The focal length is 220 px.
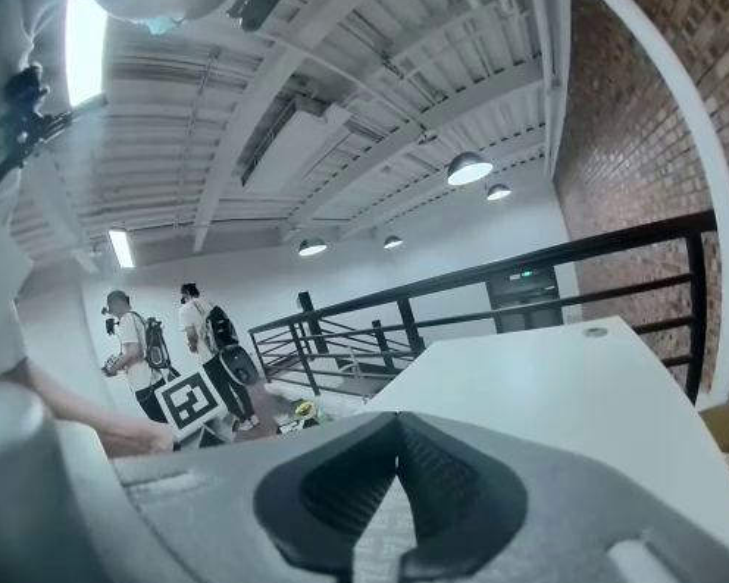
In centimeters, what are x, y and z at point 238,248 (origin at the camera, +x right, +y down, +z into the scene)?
(-266.2, -90.1, 447.9)

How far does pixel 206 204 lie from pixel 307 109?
198.3 cm

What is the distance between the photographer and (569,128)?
1.641m

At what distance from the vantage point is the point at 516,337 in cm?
56.6

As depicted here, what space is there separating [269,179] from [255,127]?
91.2 cm

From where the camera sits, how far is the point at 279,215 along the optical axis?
4.446 meters

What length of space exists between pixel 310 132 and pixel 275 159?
1.703 feet

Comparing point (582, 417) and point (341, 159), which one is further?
point (341, 159)

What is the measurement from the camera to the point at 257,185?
2.600m

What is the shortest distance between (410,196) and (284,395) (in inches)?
182.65

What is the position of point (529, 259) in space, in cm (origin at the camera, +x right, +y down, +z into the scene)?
(65.7, -13.8, 74.3)

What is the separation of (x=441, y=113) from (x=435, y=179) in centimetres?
226.9

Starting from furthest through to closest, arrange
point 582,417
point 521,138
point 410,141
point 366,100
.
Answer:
1. point 521,138
2. point 410,141
3. point 366,100
4. point 582,417

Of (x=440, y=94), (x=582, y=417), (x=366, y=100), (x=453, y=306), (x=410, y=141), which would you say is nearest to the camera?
(x=582, y=417)

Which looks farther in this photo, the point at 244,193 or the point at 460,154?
the point at 244,193

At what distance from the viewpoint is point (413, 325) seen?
1241 mm

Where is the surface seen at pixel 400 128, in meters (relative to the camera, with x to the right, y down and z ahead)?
(0.416, -2.187, 2.589)

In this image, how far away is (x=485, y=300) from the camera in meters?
5.654

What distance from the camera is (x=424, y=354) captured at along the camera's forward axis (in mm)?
694

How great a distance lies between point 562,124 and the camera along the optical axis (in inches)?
71.22

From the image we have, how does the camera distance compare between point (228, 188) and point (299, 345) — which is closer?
point (299, 345)

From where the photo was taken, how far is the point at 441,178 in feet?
13.999

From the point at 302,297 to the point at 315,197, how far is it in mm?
1824
